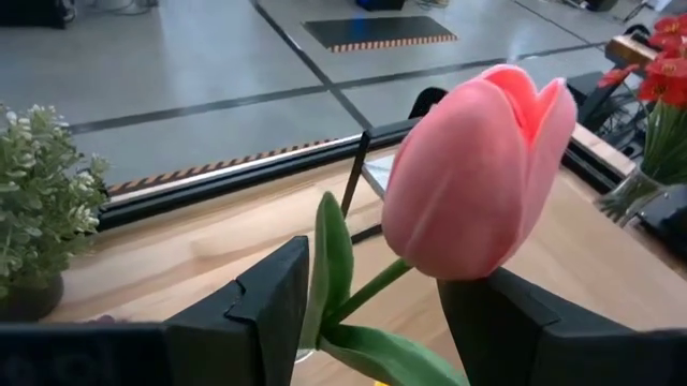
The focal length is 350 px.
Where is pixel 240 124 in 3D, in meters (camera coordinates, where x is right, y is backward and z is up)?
(-0.542, -1.799, 0.367)

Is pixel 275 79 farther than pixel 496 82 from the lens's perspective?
Yes

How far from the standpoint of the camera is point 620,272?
29.3 centimetres

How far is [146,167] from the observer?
1.492 metres

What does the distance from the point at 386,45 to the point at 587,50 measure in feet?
8.172

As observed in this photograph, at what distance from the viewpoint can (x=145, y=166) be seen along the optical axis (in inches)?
58.88

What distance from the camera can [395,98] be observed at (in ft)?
7.505

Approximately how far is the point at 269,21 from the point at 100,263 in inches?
106.00

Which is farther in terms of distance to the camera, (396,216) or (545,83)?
(545,83)

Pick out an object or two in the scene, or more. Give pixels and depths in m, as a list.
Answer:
- pink artificial tulip [472,177]: 0.065 m

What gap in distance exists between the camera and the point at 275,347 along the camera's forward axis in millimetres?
71

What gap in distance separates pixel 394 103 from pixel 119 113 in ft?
5.041

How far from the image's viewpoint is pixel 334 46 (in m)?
2.564

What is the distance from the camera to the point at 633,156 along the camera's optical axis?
205.8 cm

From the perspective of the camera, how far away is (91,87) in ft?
5.741

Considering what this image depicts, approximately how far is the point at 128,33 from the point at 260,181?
2.299 meters

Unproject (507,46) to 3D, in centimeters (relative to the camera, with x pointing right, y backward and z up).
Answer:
(153.8, -328.8, 142.2)

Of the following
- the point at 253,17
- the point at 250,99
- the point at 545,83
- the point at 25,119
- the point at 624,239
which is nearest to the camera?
the point at 25,119
